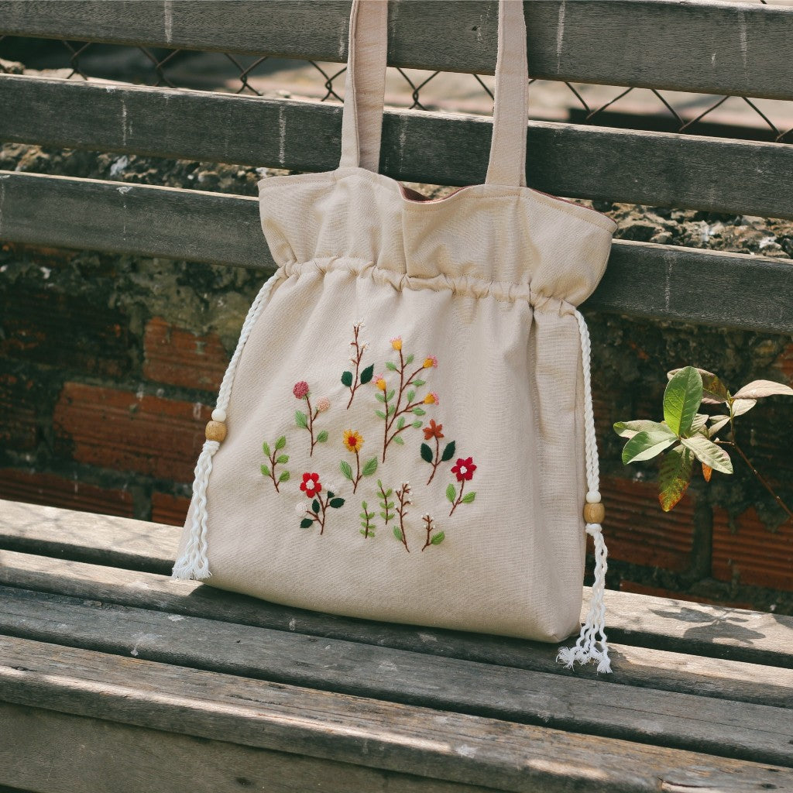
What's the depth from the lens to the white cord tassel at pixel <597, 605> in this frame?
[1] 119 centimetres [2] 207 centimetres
1
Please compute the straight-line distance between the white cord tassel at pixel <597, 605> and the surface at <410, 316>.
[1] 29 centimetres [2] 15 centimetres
1
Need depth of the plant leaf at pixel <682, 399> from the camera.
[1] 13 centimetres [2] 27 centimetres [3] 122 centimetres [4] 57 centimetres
3
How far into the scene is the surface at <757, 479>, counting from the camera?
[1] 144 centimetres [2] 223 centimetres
1
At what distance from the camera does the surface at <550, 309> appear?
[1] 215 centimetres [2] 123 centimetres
2
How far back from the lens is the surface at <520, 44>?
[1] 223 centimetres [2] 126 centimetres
2
